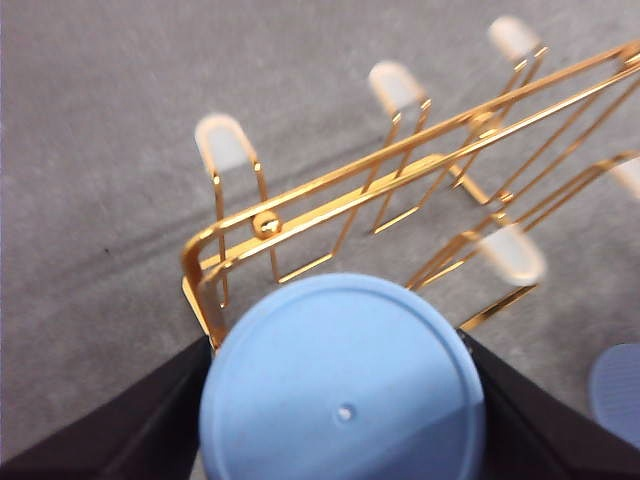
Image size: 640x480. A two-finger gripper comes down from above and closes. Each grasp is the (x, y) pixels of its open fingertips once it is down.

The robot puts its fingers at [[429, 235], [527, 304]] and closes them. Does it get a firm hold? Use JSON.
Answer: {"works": true}

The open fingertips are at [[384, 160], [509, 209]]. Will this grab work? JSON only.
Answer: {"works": false, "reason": "misses"}

